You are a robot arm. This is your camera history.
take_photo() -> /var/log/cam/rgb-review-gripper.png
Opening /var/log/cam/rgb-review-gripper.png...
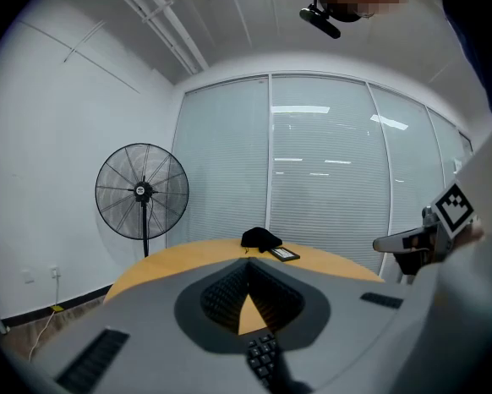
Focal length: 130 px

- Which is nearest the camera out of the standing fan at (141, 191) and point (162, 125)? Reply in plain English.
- It's the standing fan at (141, 191).
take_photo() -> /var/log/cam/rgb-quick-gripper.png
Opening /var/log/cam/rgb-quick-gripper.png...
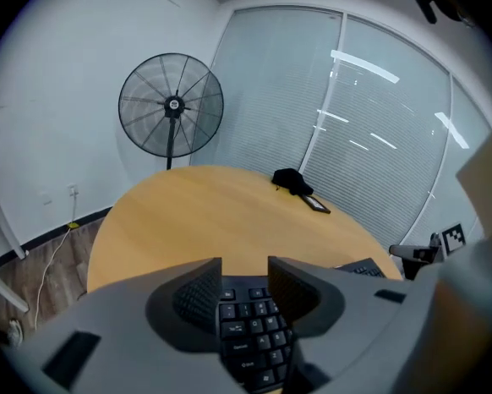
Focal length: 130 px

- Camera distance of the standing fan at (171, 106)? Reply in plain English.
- Somewhere near 27.8 in.
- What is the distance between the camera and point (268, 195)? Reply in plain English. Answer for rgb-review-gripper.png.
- I'd say 38.7 in.
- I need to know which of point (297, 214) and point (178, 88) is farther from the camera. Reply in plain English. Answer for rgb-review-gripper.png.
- I think point (178, 88).
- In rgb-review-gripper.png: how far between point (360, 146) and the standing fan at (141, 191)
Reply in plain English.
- approx 71.5 in
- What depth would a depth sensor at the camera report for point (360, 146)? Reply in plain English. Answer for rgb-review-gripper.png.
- About 31.9 in from the camera.
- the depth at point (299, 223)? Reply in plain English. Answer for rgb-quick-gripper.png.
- The depth is 15.2 in.
